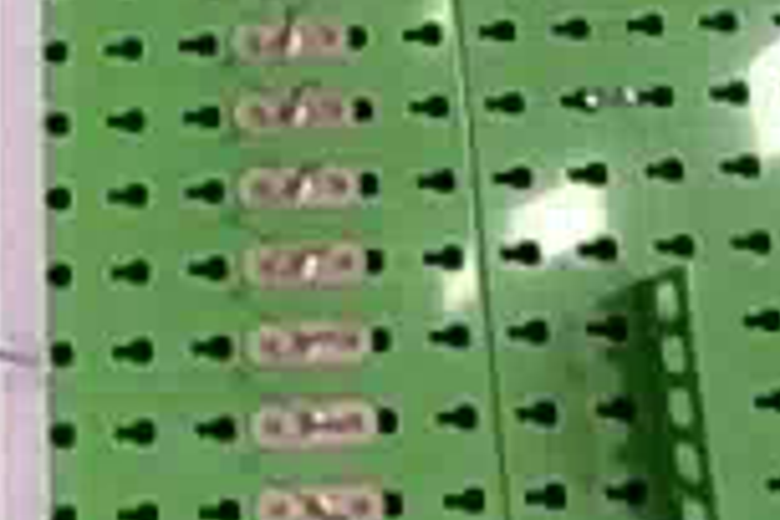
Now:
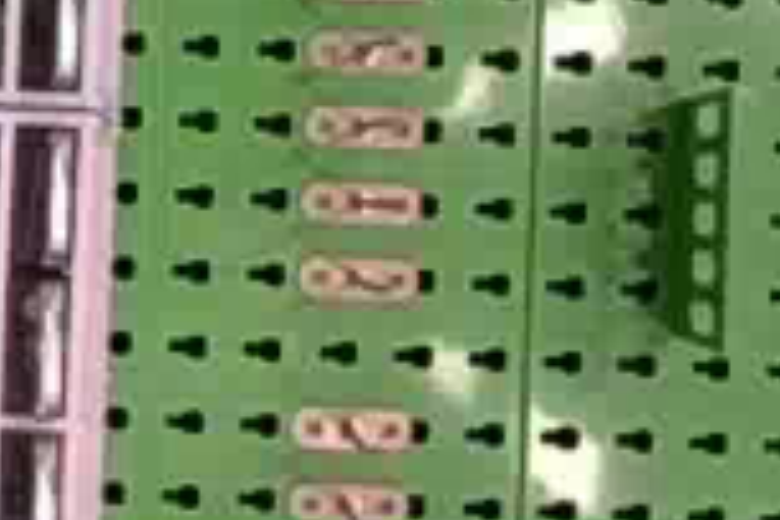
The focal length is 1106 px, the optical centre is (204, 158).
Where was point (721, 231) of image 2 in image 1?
[700, 420]
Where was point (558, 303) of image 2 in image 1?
[539, 515]
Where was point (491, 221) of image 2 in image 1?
[456, 431]
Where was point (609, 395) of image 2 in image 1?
out of view
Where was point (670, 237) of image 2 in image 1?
[649, 430]
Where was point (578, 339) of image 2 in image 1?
out of view
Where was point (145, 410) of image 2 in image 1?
out of view
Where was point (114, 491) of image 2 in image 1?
out of view
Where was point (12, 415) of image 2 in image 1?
out of view
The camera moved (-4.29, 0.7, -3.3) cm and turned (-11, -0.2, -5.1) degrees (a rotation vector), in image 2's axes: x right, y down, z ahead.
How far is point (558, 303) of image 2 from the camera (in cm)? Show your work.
Match in image 1: (539, 515)
Lens distortion: small
Corrected for the turn = (539, 515) rotated by (11, 0.2, 5.1) degrees = (506, 319)
Disparity in x = 506 − 558 = -52 px
Pixels from centre = 506 − 204 = 302 px
Depth = (focal length × move right − pixels from centre × move ahead) ÷ disparity = (1106 × (-4.29) − 302 × (-3.3)) ÷ (-52) = (-4744.74 − (-996.6)) ÷ (-52) = -3748.14 ÷ (-52) = 72.1 cm
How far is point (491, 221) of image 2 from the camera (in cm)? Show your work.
Match in image 1: (456, 431)
Lens distortion: small
Corrected for the turn = (456, 431) rotated by (11, 0.2, 5.1) degrees = (437, 234)
Disparity in x = 437 − 491 = -54 px
Pixels from centre = 437 − 204 = 233 px
Depth = (focal length × move right − pixels from centre × move ahead) ÷ disparity = (1106 × (-4.29) − 233 × (-3.3)) ÷ (-54) = (-4744.74 − (-768.9)) ÷ (-54) = -3975.84 ÷ (-54) = 73.6 cm
